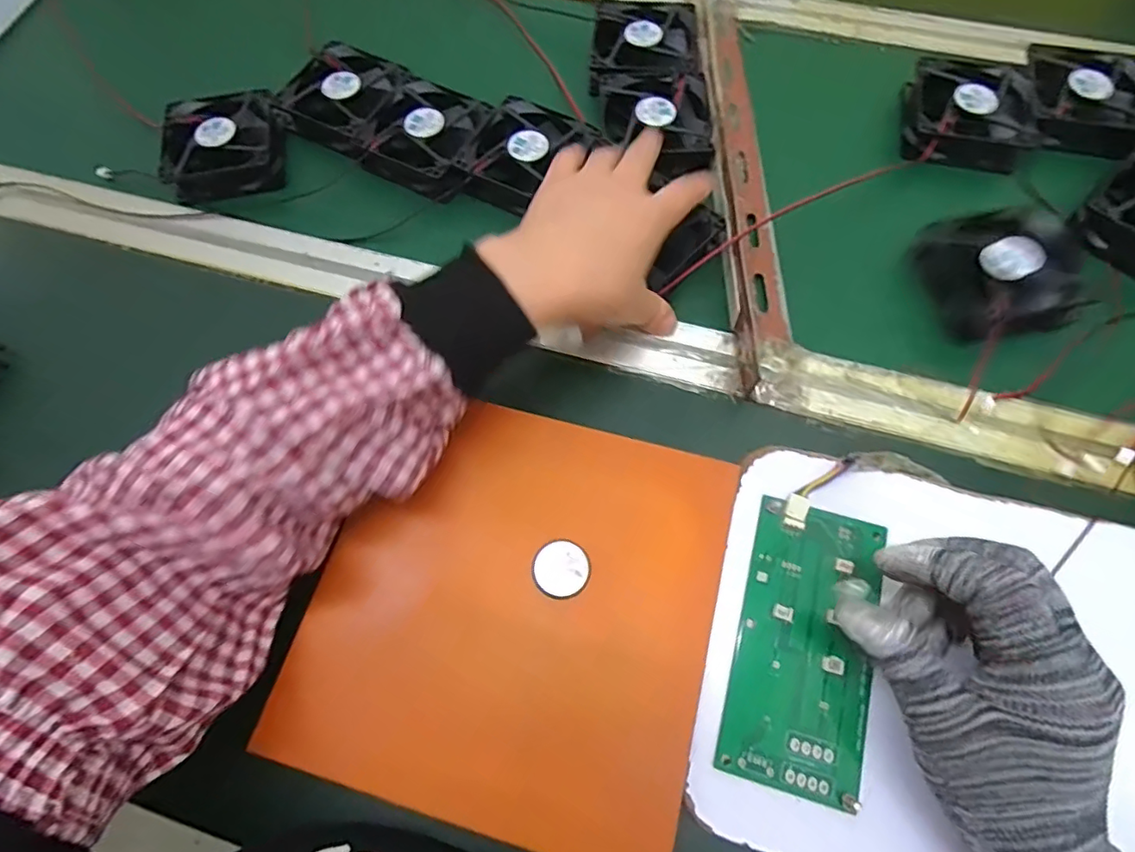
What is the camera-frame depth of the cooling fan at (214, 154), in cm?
43.1
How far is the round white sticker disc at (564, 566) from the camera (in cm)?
29.5
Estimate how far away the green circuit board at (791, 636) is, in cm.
28.0
